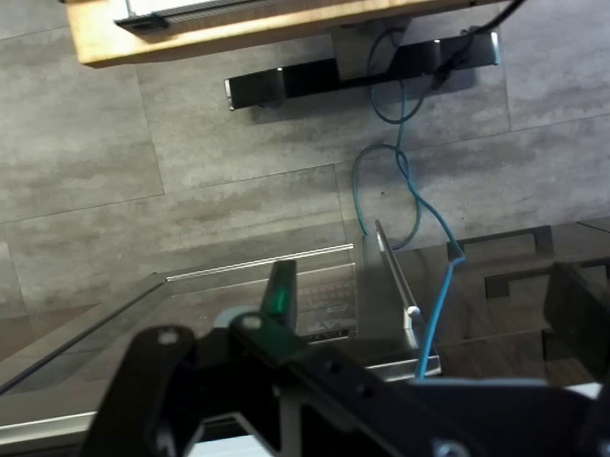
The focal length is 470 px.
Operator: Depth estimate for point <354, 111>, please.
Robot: It's 120.9 cm away.
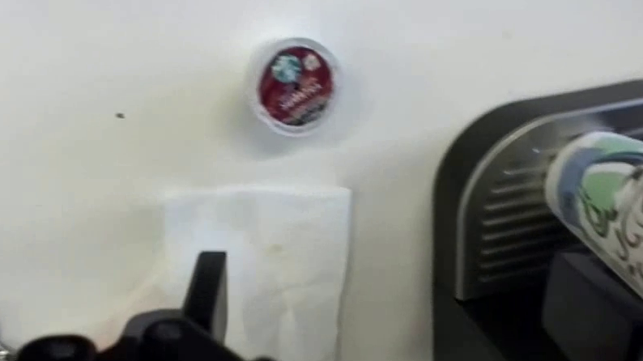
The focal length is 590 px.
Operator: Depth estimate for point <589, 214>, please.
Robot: It's 34.2 cm away.
